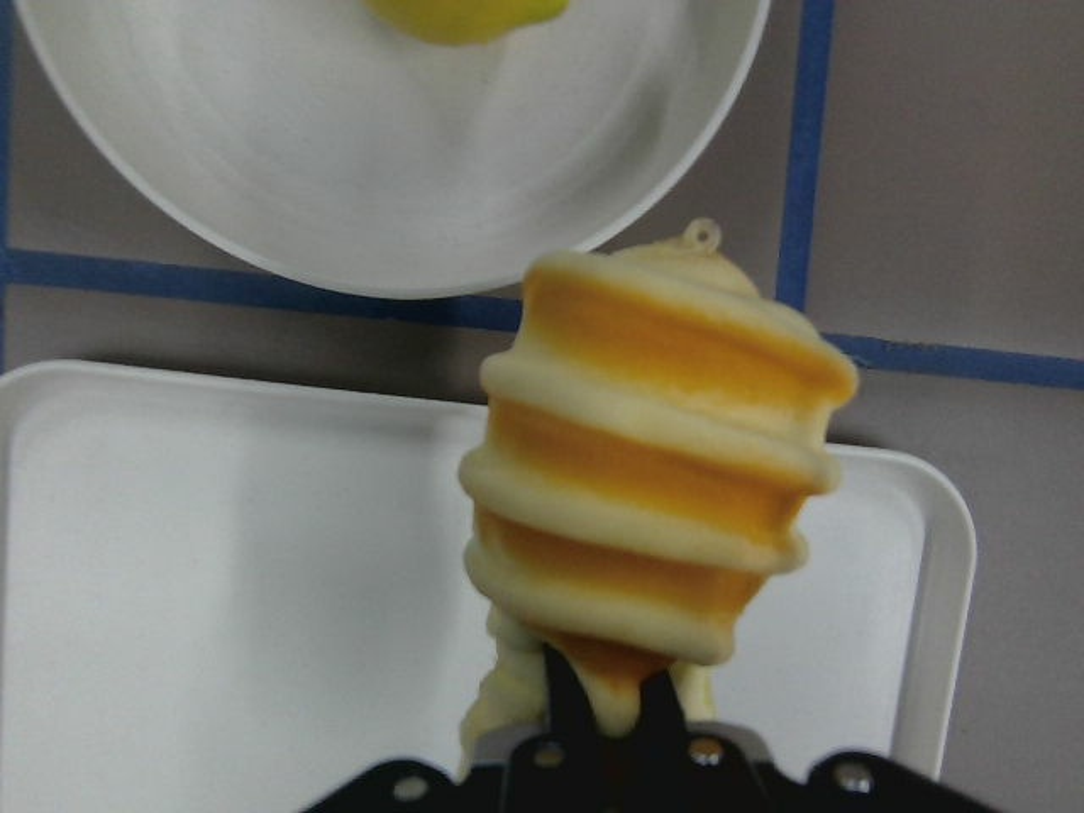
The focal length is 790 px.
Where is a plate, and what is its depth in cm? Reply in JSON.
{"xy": [344, 153], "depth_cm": 22.8}
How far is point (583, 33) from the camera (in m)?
0.228
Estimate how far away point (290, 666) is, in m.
0.246
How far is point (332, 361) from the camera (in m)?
0.238
